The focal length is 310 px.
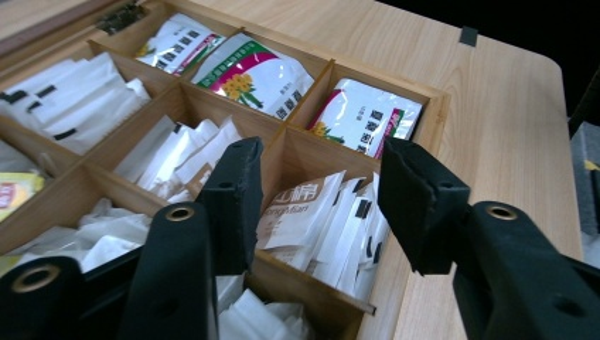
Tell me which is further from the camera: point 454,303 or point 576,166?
point 576,166

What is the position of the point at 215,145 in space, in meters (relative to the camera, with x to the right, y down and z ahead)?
(-0.045, -0.013, 0.165)

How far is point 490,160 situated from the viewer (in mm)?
269

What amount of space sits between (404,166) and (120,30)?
21.2 cm

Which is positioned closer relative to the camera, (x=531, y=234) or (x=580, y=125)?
(x=531, y=234)

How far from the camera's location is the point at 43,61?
171mm

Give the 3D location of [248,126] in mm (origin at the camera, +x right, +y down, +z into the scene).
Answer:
(-30, -25, 177)

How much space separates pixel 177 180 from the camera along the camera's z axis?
0.16 meters

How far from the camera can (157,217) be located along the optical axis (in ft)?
0.24

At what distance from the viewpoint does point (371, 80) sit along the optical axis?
20.3 cm

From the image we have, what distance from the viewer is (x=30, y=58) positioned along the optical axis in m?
0.17

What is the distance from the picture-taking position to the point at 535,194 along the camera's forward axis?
9.92 inches

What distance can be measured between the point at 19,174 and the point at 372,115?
0.19 meters

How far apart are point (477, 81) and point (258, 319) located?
0.35 metres

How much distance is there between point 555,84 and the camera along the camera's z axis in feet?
1.17

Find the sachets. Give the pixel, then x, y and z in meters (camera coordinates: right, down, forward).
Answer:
(312, 213), at (0.006, 0.021, 0.151)

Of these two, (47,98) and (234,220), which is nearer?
(234,220)

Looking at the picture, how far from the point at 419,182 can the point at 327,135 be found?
11.1 centimetres
